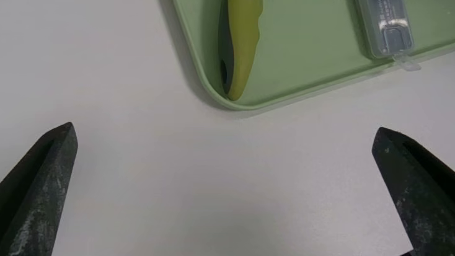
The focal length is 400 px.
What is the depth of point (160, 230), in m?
0.270
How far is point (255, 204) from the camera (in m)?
0.288
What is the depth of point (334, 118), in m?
0.310
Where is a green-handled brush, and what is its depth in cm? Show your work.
Pixel: (241, 6)
Edges: (221, 9), (260, 13)
Apparent span = sqrt((260 - 221)^2 + (13 - 9)^2) = 39 px
True span ≈ 2.7 cm
Depth = focal length * true span / apparent span = 400 * 2.7 / 39 = 27.7 cm
